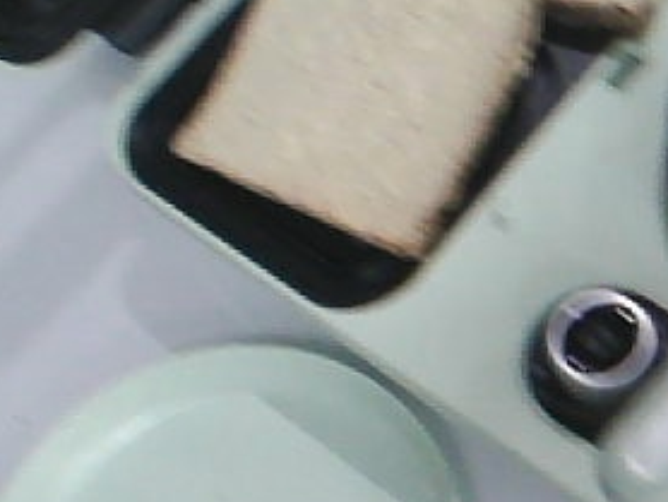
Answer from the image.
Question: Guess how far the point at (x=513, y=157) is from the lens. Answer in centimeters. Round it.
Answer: 41 cm

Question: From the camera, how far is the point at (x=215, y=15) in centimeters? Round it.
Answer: 47 cm

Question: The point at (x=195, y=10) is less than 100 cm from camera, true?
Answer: yes

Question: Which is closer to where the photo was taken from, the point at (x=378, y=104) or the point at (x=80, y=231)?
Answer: the point at (x=378, y=104)

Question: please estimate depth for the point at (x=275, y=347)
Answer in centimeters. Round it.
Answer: 44 cm

